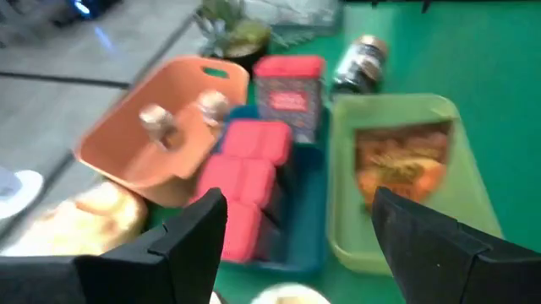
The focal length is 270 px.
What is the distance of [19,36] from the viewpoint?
305.0 centimetres

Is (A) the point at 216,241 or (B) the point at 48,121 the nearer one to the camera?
(A) the point at 216,241

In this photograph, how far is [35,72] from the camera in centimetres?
255.4

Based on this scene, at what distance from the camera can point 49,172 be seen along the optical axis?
1.669 metres

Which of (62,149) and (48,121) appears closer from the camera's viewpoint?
(62,149)

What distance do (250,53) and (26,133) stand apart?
7.617 ft

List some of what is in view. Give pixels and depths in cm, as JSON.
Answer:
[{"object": "pink boxes", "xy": [245, 172], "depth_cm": 25.2}]

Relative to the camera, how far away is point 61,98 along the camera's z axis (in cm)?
218.7

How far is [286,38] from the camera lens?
0.522 metres

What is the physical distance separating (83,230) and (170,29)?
2.794 metres

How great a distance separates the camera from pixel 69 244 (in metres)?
0.274

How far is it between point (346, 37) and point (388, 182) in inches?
14.45

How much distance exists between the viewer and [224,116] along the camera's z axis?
377 millimetres

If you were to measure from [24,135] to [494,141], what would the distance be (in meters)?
2.621

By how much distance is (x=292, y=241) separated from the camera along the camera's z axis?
0.959 feet

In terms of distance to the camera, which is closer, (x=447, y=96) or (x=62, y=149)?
(x=447, y=96)

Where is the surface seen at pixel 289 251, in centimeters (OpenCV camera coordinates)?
(1.7, 10.1, 28.6)

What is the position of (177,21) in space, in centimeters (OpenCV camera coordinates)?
(-94.9, -133.0, 271.1)
